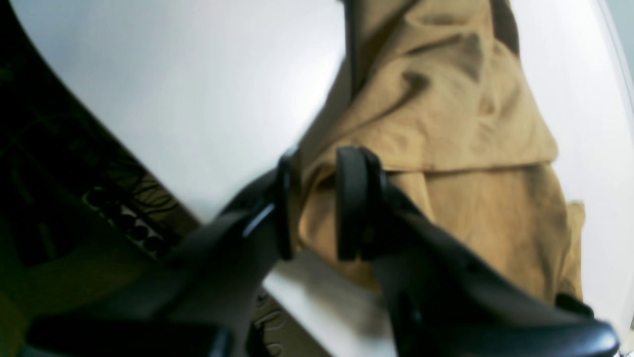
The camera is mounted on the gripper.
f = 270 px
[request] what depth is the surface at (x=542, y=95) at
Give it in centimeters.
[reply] 30.2 cm
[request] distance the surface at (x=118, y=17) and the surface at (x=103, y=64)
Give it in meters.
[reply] 0.025 m
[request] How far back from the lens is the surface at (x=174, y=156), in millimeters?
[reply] 144 mm
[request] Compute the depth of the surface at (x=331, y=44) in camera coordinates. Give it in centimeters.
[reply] 18.6 cm
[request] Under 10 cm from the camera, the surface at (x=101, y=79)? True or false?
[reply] false
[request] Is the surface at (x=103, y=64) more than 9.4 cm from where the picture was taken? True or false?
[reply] true
